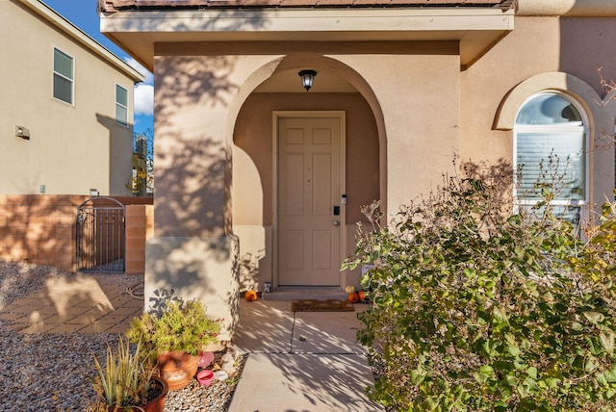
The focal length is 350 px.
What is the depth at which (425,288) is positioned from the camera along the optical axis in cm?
192

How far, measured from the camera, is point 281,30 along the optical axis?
3582mm

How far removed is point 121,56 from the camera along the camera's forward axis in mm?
13664

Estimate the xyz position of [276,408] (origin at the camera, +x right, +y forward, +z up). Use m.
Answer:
(-0.25, 2.76, -1.61)

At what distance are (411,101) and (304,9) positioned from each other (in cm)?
149

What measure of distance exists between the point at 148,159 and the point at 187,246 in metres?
13.3

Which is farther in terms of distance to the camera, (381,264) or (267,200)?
(267,200)

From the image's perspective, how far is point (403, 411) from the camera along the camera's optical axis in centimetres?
205

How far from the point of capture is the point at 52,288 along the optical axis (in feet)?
20.5

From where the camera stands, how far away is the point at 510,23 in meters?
3.52

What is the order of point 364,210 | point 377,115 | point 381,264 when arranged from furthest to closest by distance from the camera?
point 377,115
point 364,210
point 381,264

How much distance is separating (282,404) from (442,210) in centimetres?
199

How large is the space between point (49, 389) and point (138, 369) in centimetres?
112

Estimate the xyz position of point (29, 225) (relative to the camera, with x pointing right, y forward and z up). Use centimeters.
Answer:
(-609, 759, -43)

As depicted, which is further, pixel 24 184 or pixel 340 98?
pixel 24 184

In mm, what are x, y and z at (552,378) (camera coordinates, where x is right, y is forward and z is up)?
(1039, 1474, -733)

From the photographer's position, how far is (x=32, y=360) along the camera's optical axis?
360cm

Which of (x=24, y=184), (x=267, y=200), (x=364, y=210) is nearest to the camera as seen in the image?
(x=364, y=210)

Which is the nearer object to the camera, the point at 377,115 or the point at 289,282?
the point at 377,115

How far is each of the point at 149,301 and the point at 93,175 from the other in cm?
1016

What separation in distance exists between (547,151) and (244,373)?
4532mm

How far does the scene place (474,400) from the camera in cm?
169

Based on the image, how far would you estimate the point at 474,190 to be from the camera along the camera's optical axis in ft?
7.11
